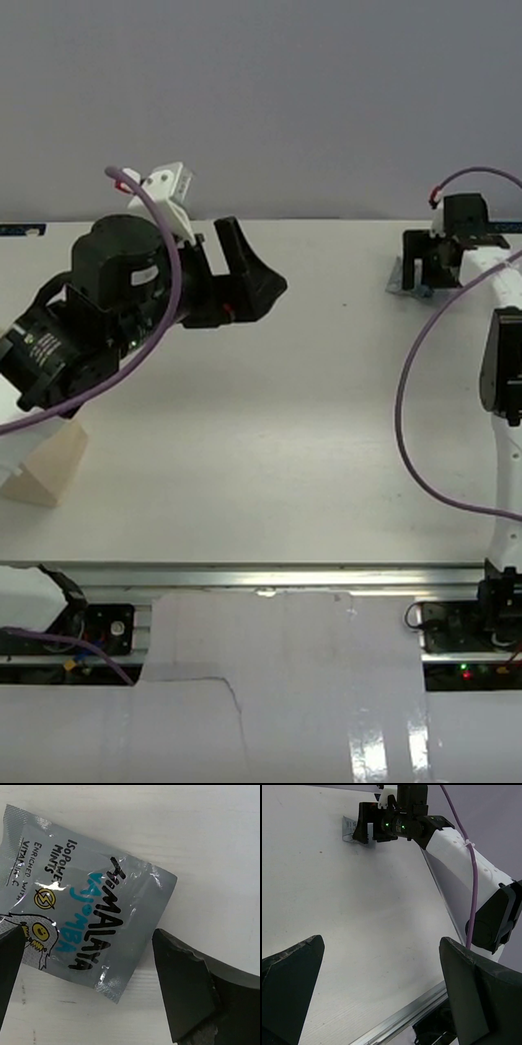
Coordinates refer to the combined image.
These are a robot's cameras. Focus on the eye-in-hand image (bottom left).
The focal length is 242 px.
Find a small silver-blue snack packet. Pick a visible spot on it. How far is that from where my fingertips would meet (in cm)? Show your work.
Where the fingertips would meet: at (88, 934), depth ≈ 14.9 cm
Small silver-blue snack packet: at (73, 913), depth ≈ 14.7 cm
Forward = object depth − fingertip depth = 14.7 − 14.9 = -0.2 cm
Right of the fingertips ≈ -0.9 cm
Down from the fingertips ≈ -1.3 cm
Distance = √(forward² + right² + down²) = √((-0.2)² + (-0.9)² + (-1.3)²) = 1.6 cm
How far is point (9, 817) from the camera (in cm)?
14.3
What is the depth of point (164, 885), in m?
0.146
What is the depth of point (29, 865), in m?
0.146
